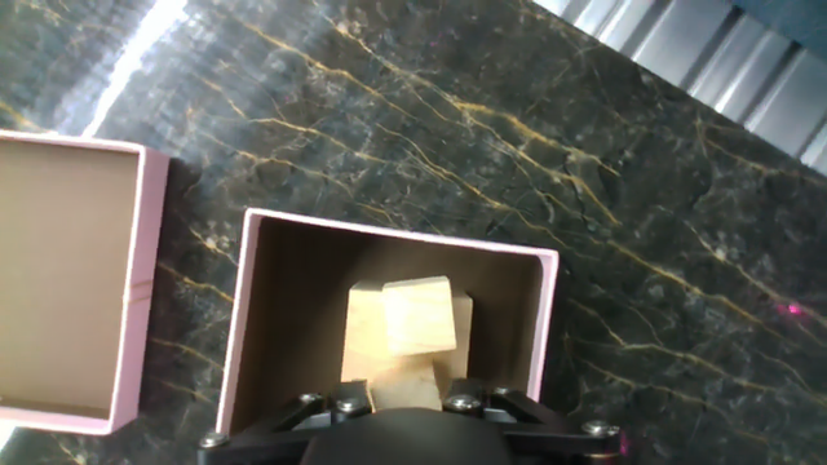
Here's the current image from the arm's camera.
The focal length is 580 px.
For the small wooden block at pixel (418,299), the width is 3cm.
From the viewpoint of this photo, the small wooden block at pixel (418,299) is 25cm away.
